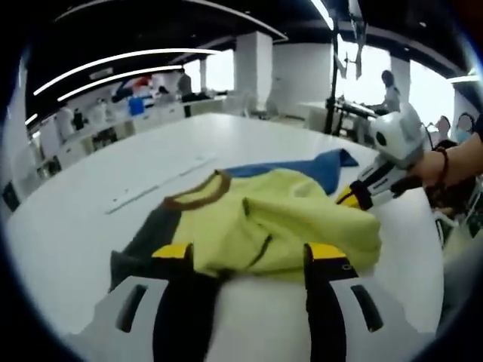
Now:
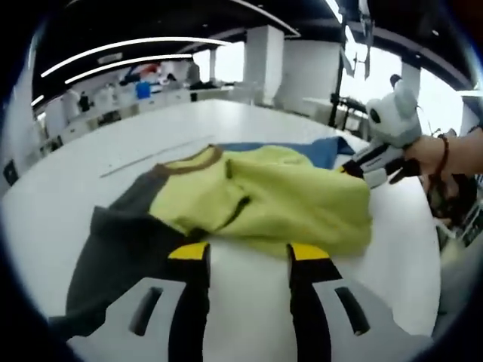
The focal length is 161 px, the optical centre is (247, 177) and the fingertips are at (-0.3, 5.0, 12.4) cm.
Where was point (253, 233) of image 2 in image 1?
[278, 268]
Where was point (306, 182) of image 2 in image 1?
[322, 219]
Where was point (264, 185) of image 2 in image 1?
[283, 224]
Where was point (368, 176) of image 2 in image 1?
[376, 198]
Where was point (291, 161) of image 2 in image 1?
[301, 190]
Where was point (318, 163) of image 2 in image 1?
[326, 186]
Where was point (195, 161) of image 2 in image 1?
[204, 192]
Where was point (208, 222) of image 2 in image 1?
[235, 263]
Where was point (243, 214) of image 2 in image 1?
[267, 253]
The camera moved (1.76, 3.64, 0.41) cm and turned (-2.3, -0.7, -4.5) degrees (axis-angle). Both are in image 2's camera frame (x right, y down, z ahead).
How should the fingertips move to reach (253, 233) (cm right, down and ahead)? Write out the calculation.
In image 1: (278, 268)
Lens distortion: too large to triangulate
Estimated depth ~ 14.0 cm
Right of the camera ~ 0.6 cm
Down from the camera ~ 5.2 cm
From the fingertips = (right, down, depth) - fingertips = (0.6, 5.2, 14.0) - (-0.3, 5.0, 12.4) = (0.9, 0.2, 1.6) cm
Would closing now pinch that exact spot? no
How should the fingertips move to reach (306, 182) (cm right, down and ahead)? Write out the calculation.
In image 1: (322, 219)
Lens distortion: too large to triangulate
Estimated depth ~ 13.0 cm
Right of the camera ~ 5.0 cm
Down from the camera ~ 0.4 cm
From the fingertips = (right, down, depth) - fingertips = (5.0, 0.4, 13.0) - (-0.3, 5.0, 12.4) = (5.3, -4.6, 0.6) cm
Would closing now pinch that exact spot? no
